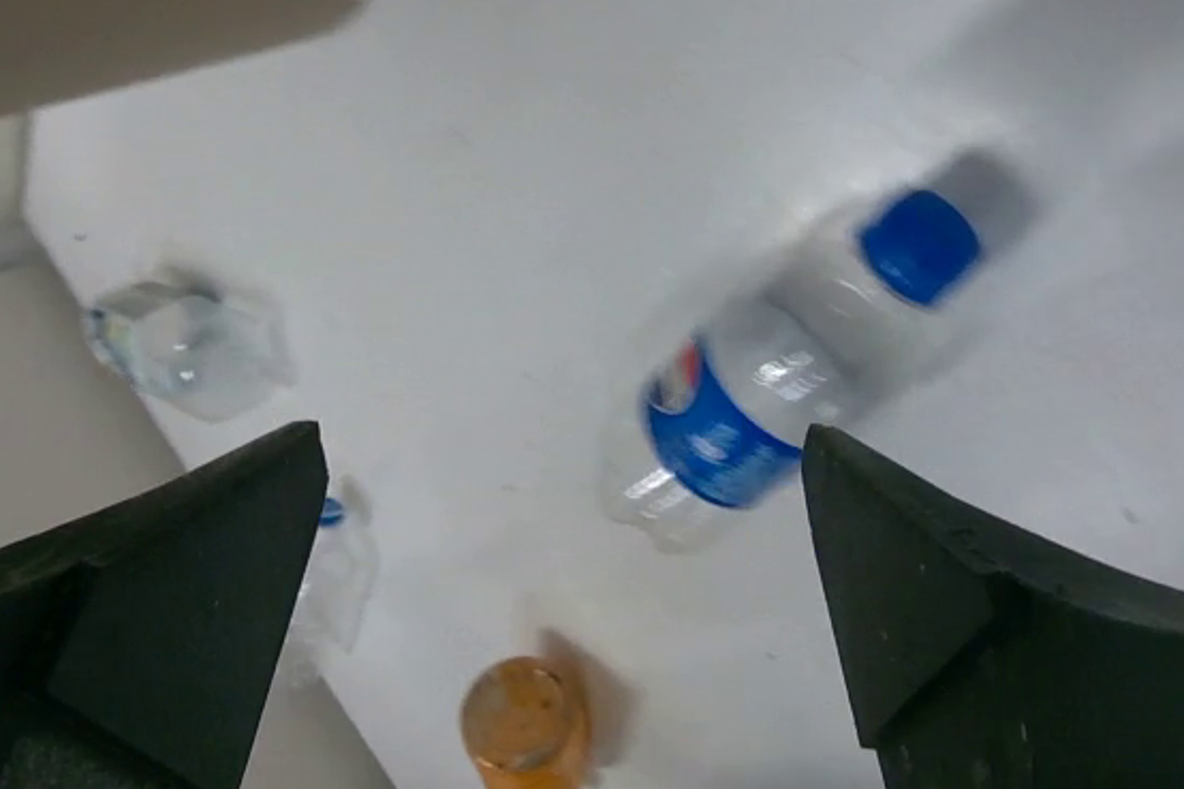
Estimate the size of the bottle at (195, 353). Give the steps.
Real span ≈ 14.4 cm
Opposite edges: (88, 311), (276, 385)
Span in pixels = √((276 − 88)² + (385 − 311)²) = 202 px
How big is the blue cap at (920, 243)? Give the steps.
Real span ≈ 2.7 cm
Opposite edges: (883, 281), (956, 208)
Span in pixels = √((956 − 883)² + (281 − 208)²) = 103 px
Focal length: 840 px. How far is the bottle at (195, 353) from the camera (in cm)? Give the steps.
Depth = focal length × real span ÷ span in pixels = 840 × 14.4 ÷ 202 = 59.9 cm
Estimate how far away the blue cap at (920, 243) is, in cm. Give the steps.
Depth = focal length × real span ÷ span in pixels = 840 × 2.7 ÷ 103 = 22.0 cm
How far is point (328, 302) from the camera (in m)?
0.491
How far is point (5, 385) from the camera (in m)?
0.759
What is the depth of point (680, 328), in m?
0.330
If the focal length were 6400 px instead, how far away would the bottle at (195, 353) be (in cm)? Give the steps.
Depth = focal length × real span ÷ span in pixels = 6400 × 14.4 ÷ 202 = 456.2 cm
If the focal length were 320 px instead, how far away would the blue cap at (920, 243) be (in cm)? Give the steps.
Depth = focal length × real span ÷ span in pixels = 320 × 2.7 ÷ 103 = 8.4 cm
